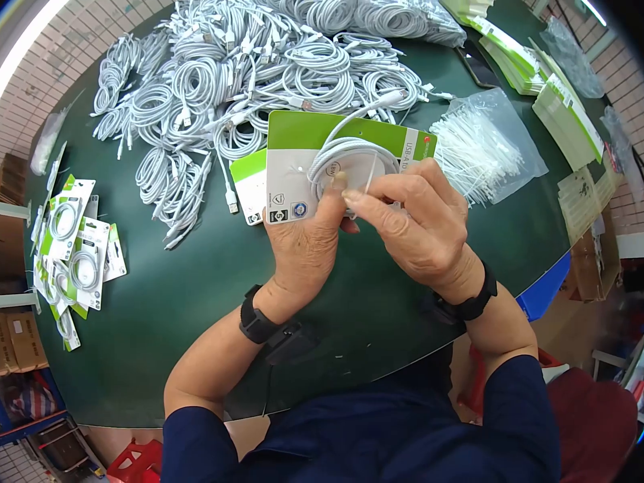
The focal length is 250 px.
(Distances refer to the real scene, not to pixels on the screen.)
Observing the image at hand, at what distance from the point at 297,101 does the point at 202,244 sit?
258 millimetres

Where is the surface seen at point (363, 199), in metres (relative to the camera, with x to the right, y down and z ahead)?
(0.032, -0.032, 0.191)

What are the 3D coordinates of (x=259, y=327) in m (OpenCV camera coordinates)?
(-0.066, 0.091, 0.249)

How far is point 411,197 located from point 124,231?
1.562 feet

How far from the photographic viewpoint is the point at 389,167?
0.643 ft

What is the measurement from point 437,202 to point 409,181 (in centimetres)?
2.5

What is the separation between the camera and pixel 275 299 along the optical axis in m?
0.24

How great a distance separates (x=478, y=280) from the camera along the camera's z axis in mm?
236

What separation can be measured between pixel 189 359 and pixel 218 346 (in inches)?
1.99

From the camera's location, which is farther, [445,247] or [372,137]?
[372,137]

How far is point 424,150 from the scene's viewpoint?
239mm

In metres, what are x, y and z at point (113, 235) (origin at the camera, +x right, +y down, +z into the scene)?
(-0.385, -0.018, 0.343)

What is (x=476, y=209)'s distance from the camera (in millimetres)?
331

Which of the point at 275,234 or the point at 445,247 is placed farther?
the point at 275,234

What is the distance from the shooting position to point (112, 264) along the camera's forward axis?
0.35m

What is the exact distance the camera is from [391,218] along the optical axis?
0.18 metres

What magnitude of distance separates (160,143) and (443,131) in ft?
1.52

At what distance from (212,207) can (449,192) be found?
0.33 meters

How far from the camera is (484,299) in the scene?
23.9cm

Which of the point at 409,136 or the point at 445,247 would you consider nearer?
the point at 445,247

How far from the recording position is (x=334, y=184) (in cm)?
21.9
